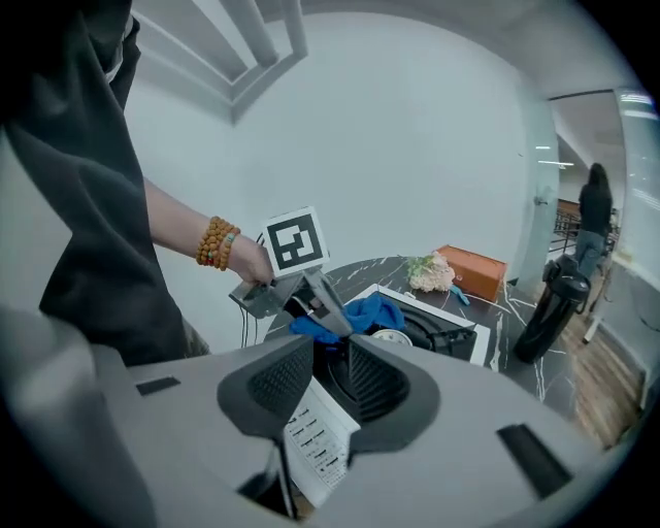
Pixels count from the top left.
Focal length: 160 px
nearer item, pixel (284, 322) vs pixel (375, 324)	pixel (375, 324)
depth reading for pixel (350, 394) (millimetres)	152
larger camera distance pixel (437, 339) or pixel (389, 295)	pixel (389, 295)
pixel (433, 339) or pixel (398, 273) in front	pixel (433, 339)
